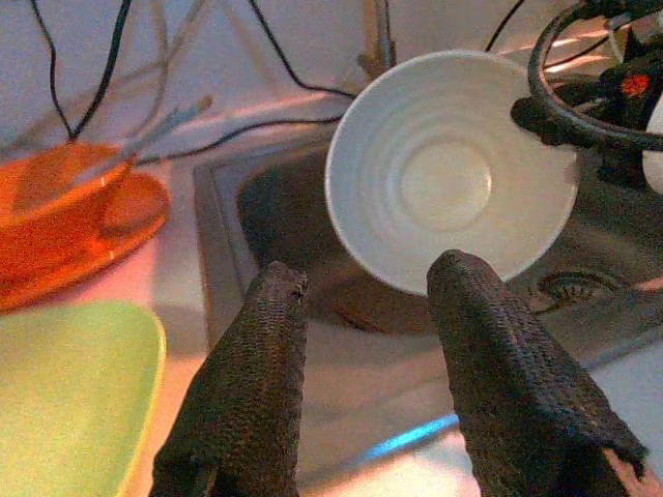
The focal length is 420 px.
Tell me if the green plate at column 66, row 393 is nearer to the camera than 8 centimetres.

No.

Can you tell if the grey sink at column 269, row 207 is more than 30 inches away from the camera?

No.

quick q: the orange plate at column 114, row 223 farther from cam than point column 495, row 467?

Yes.

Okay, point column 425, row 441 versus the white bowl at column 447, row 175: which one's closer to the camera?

Point column 425, row 441.

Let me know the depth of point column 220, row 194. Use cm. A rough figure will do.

39 centimetres.

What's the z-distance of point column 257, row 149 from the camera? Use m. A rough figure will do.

0.48 metres.

